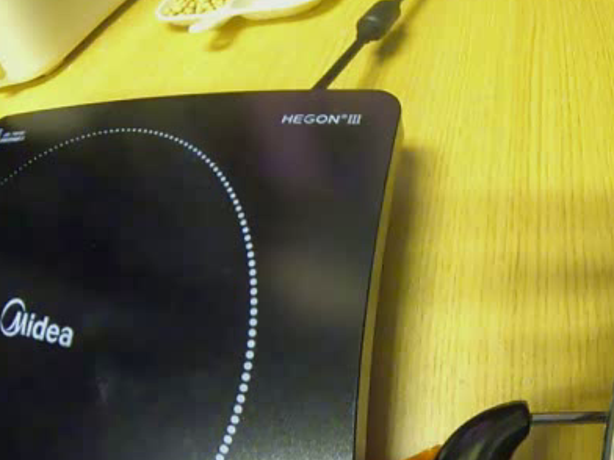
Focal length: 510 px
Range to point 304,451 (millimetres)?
Looks like 127 mm.
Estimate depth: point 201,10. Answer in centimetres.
The depth is 34.6 cm.
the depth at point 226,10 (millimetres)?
About 333 mm from the camera.
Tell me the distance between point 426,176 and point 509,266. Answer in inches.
The distance is about 2.5 in.
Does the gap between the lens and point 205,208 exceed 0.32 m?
no
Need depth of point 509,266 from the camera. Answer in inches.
It's 7.4 in away.
